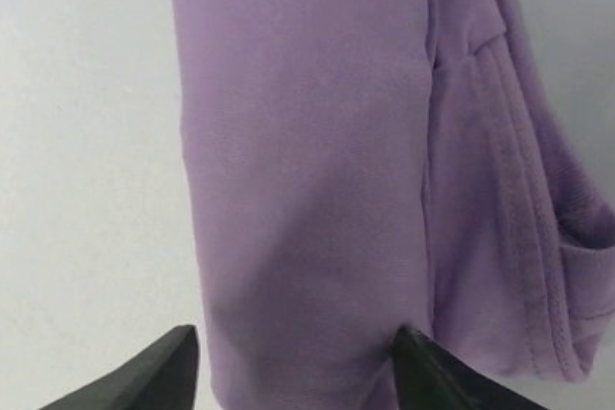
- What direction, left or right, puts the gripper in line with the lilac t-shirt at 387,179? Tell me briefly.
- right
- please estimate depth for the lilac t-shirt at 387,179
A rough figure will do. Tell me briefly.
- 5 inches.
